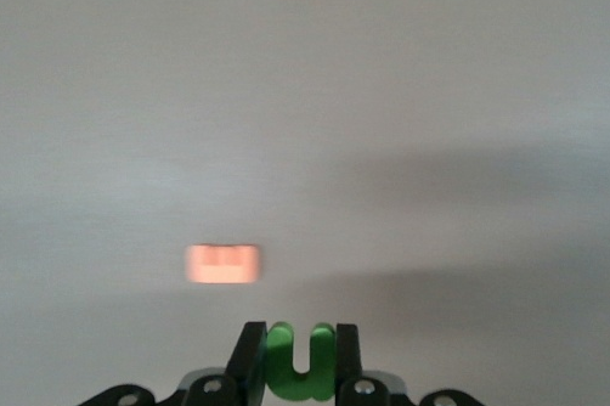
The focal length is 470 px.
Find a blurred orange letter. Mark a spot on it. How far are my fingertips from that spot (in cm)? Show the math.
Where the fingertips would meet: at (299, 364), depth ≈ 16.4 cm
Blurred orange letter: at (225, 263), depth ≈ 25.3 cm
Forward = object depth - fingertip depth = 25.3 - 16.4 = 8.9 cm
Right of the fingertips ≈ -4.6 cm
Down from the fingertips ≈ -2.1 cm
Total distance = sqrt(forward^2 + right^2 + down^2) = sqrt(8.9^2 + (-4.6)^2 + (-2.1)^2) = 10.2 cm
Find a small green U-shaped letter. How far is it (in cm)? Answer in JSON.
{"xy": [299, 387], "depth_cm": 14.4}
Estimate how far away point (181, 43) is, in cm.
25.8
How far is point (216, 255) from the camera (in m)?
0.255
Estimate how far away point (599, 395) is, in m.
0.252
